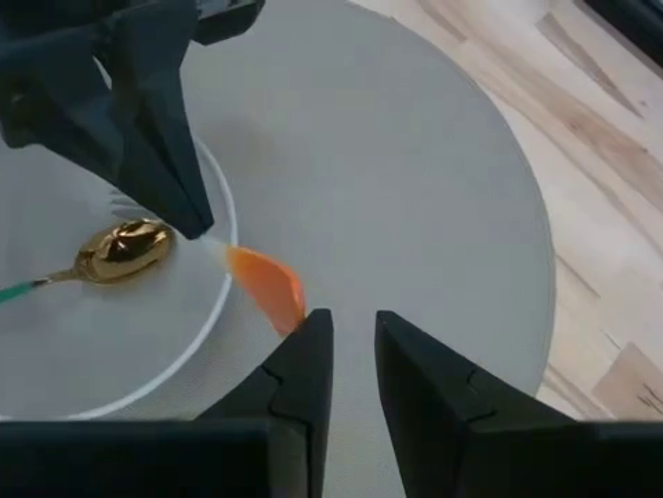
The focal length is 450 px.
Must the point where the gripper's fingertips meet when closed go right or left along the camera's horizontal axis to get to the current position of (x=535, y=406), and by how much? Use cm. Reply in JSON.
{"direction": "right", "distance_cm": 2.2}

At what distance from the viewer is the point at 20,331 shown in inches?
8.37

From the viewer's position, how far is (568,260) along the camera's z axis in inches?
11.11

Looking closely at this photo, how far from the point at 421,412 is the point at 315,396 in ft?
0.066

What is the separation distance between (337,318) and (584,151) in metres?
0.201

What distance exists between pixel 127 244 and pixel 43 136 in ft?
0.306

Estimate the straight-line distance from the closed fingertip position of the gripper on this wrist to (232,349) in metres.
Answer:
0.154

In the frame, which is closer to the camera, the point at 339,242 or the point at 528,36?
the point at 339,242

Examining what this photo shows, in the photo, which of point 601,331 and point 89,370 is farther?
point 601,331

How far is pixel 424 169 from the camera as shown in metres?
0.287

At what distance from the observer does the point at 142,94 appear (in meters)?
0.158

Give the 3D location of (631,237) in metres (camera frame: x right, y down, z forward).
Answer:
(0.191, -0.007, 0.291)

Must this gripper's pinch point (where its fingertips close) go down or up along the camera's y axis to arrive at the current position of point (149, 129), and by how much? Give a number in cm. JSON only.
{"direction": "up", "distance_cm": 6.4}

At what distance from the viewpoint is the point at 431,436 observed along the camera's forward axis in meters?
0.070

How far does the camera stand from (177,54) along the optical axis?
166 millimetres

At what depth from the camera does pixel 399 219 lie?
0.908 ft

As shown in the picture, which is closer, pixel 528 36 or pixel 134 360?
pixel 134 360

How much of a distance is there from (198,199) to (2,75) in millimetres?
72

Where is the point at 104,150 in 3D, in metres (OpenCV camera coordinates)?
(-0.078, -0.034, 0.150)

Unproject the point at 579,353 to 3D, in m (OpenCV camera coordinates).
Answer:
(0.145, 0.061, 0.268)

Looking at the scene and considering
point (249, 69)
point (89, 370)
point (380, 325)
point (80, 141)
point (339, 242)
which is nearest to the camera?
point (380, 325)

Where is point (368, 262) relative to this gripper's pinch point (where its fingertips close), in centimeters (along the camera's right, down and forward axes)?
(1.5, -1.1, 15.8)

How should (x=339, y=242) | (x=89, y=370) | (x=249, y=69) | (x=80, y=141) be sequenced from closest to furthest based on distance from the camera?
(x=80, y=141)
(x=89, y=370)
(x=339, y=242)
(x=249, y=69)

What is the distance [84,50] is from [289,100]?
0.522ft

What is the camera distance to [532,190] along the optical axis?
29.1 cm

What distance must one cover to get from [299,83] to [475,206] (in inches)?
5.48

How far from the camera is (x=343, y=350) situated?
25.3 centimetres
